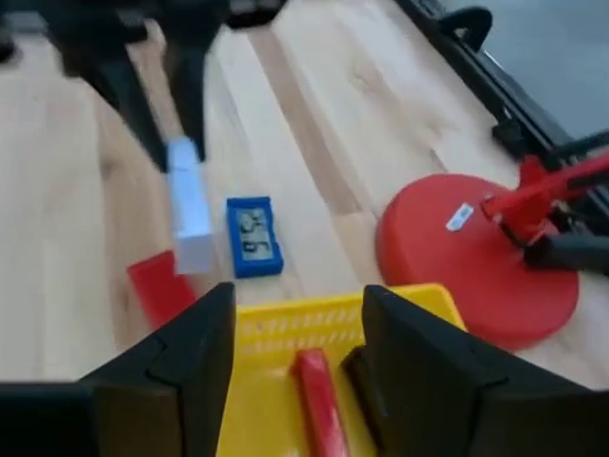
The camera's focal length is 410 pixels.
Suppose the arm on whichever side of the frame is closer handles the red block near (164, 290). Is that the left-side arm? yes
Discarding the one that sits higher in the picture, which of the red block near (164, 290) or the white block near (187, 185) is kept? the red block
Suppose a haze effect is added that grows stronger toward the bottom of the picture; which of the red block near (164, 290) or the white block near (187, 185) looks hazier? the red block
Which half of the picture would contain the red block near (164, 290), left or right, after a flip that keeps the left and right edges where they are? left
